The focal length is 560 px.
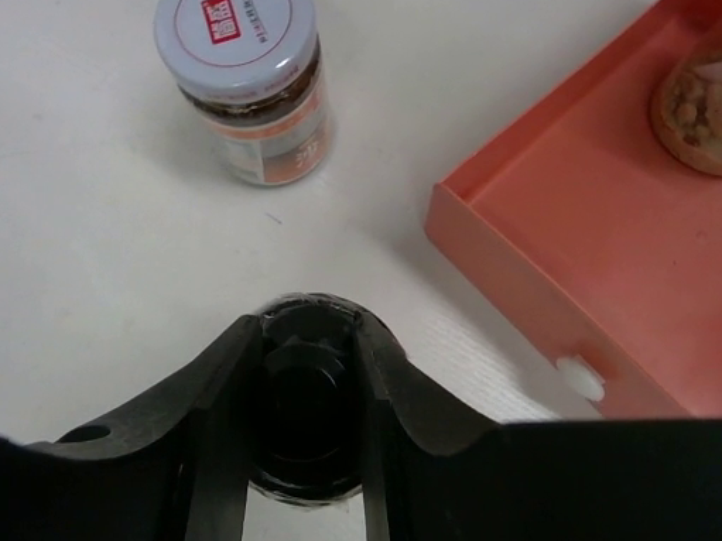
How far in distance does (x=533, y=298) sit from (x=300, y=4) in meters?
0.142

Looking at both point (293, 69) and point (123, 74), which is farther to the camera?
point (123, 74)

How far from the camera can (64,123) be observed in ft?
0.971

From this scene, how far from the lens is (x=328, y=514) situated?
248mm

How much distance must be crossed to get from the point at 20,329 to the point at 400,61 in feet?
0.793

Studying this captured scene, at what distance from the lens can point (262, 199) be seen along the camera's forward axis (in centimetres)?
28.3

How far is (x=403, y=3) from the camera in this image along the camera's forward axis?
310mm

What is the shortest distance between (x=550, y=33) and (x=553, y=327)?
0.564 ft

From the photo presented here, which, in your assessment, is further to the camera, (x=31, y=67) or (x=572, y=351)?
(x=31, y=67)

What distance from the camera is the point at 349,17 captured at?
30.8cm

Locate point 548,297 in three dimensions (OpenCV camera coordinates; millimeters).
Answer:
(69, 10, 209)

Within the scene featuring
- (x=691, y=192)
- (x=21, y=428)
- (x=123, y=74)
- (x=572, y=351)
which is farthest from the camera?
(x=123, y=74)

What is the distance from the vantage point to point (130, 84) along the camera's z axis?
0.301m

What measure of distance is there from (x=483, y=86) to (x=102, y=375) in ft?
0.798

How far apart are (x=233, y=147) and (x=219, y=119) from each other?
27mm

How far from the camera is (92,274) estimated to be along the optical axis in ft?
0.904

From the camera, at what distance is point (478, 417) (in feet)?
0.272

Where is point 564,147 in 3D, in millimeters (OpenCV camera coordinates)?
(102, -62, 286)

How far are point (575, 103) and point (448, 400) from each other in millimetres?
243

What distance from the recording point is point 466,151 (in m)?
0.288

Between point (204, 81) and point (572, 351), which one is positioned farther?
point (572, 351)

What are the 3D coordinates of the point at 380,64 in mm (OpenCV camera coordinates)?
(11, -112, 301)

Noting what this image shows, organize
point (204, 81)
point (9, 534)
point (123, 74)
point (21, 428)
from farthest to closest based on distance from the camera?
point (123, 74) → point (21, 428) → point (204, 81) → point (9, 534)
